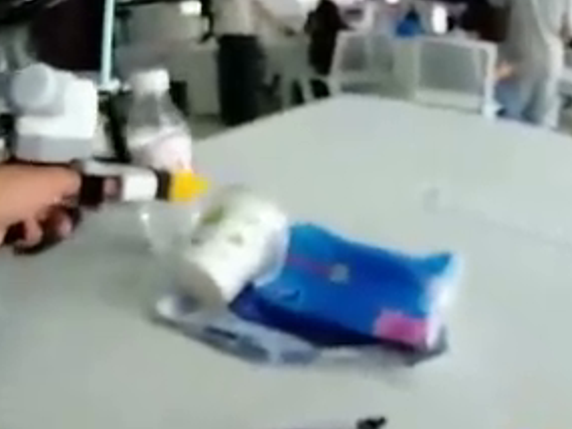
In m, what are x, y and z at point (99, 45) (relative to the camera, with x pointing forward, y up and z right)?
(0.555, 0.258, -0.267)

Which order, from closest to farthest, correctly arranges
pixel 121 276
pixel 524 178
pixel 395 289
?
pixel 395 289 → pixel 121 276 → pixel 524 178

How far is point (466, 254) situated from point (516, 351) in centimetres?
13.5

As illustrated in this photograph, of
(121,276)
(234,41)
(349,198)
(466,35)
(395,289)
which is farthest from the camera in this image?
(234,41)

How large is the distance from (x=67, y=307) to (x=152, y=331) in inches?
3.71

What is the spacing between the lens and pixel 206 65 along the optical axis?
167.72 inches

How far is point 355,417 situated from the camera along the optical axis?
0.760 feet

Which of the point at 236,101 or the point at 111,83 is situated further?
the point at 236,101

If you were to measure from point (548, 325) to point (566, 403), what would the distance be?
0.274 feet

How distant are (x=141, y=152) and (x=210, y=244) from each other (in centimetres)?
14.0

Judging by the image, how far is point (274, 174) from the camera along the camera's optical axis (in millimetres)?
603

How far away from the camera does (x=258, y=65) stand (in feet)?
11.312

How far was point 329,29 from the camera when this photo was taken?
9.162 feet

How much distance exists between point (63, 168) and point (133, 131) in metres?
0.102

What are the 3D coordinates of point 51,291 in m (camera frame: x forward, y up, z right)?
(0.360, -0.070, -0.224)

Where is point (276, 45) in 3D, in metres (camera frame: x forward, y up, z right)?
(3.448, 1.447, -0.053)

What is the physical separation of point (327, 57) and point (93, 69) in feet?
8.114

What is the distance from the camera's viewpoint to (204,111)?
14.692ft

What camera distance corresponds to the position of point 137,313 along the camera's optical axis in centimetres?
32.9

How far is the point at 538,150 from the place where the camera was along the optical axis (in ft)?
2.328

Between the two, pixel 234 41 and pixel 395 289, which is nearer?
pixel 395 289

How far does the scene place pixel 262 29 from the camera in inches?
132.12

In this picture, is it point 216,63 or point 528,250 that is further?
point 216,63
